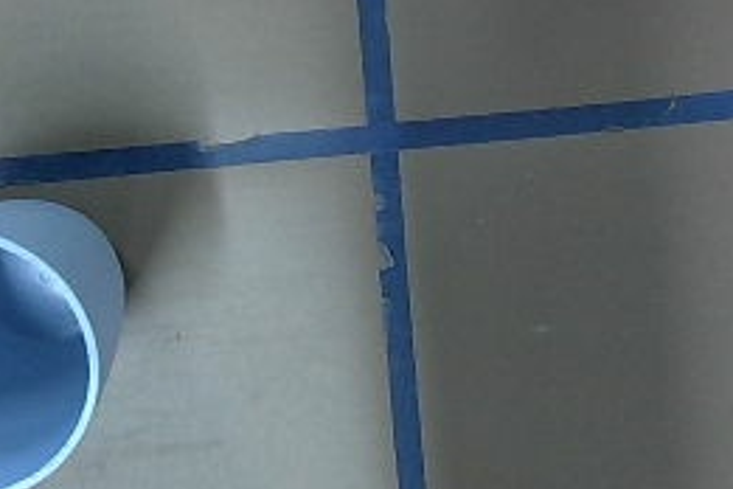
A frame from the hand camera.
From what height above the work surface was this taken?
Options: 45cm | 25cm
45cm
